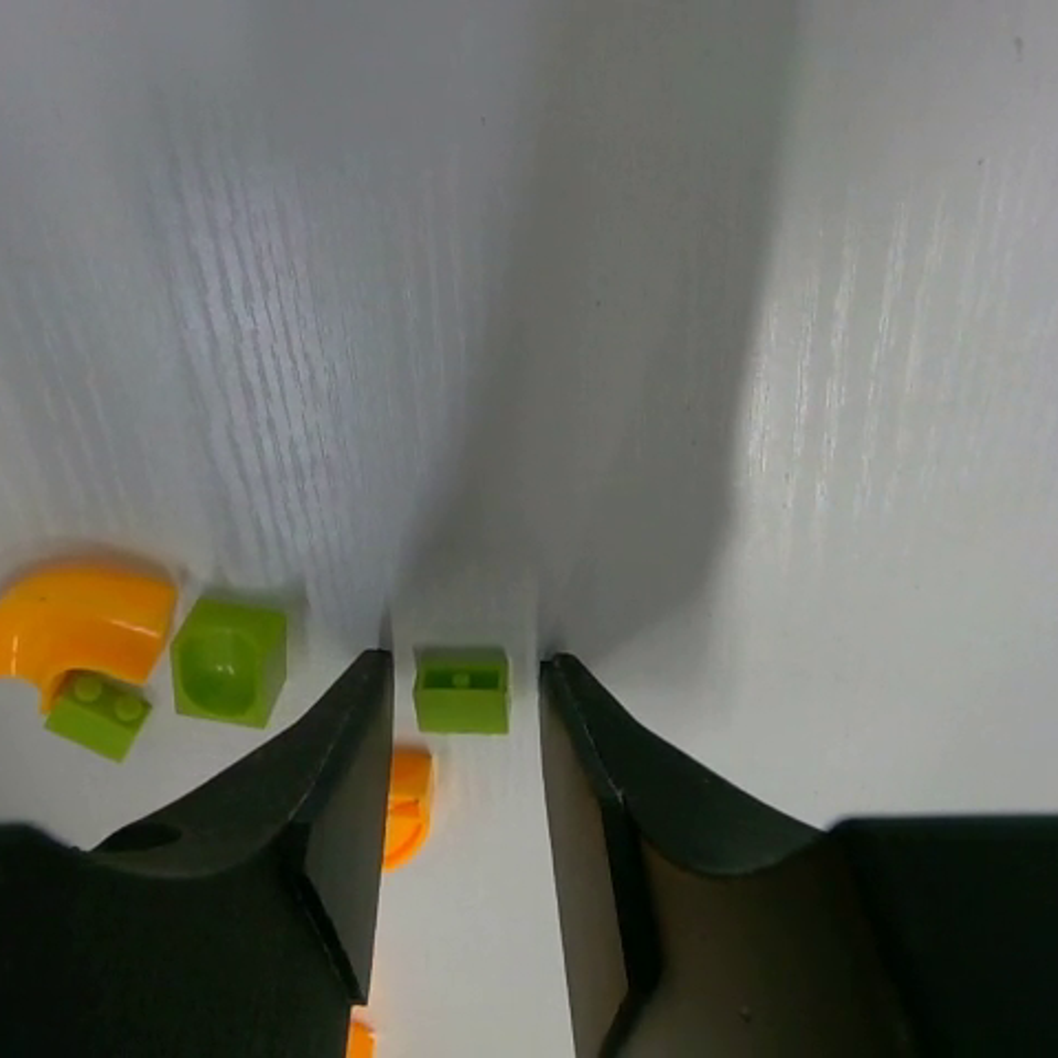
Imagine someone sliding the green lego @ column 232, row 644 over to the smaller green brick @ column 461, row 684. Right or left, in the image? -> right
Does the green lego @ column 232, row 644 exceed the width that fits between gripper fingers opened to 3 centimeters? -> no
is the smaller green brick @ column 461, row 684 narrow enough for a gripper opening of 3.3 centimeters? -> yes
